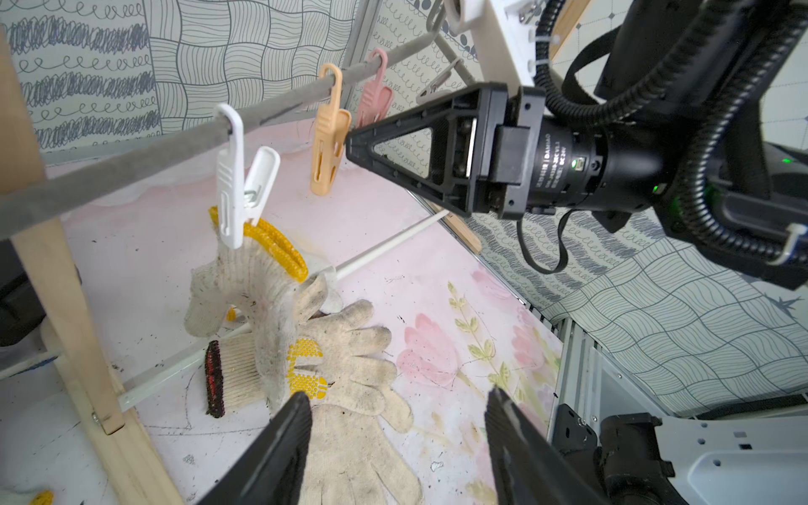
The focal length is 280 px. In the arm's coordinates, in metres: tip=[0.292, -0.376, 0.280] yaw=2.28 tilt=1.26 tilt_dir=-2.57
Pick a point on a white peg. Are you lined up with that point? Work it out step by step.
White peg: at (232, 175)
Going straight down, the gripper lands at: (285, 489)
Offset right in the picture: about -0.084 m
Offset up in the picture: about 0.085 m
Picture right, in the arm's axes = (cos(yaw), sin(yaw)) = (cos(2.28), sin(2.28)) = (-0.651, 0.759)
Picture up, in the arm's axes = (-sin(yaw), cos(yaw)) = (-0.759, -0.651)
Move = offset right * picture right + offset up * picture up = -0.084 * (-0.651, 0.759) + 0.085 * (-0.759, -0.651) = (-0.010, -0.119) m
Target = tip + move = (0.292, -0.376) + (-0.010, -0.119) = (0.282, -0.495) m
Distance to move = sqrt((-0.010)^2 + (-0.119)^2) = 0.119 m
Lined up (within 0.02 m)? 0.119 >= 0.02, so no
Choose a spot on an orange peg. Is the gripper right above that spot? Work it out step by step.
Orange peg: at (327, 139)
Going straight down, the gripper lands at: (285, 489)
Offset right in the picture: about -0.048 m, after correcting for the viewing angle (in raw pixels, the point is right of the landing spot)
Offset up in the picture: about 0.133 m
Picture right, in the arm's axes = (cos(yaw), sin(yaw)) = (cos(2.28), sin(2.28)) = (-0.651, 0.759)
Picture up, in the arm's axes = (-sin(yaw), cos(yaw)) = (-0.759, -0.651)
Move = offset right * picture right + offset up * picture up = -0.048 * (-0.651, 0.759) + 0.133 * (-0.759, -0.651) = (-0.070, -0.123) m
Target = tip + move = (0.292, -0.376) + (-0.070, -0.123) = (0.222, -0.499) m
Distance to move = sqrt((-0.070)^2 + (-0.123)^2) = 0.142 m
Lined up (within 0.02 m)? 0.142 >= 0.02, so no
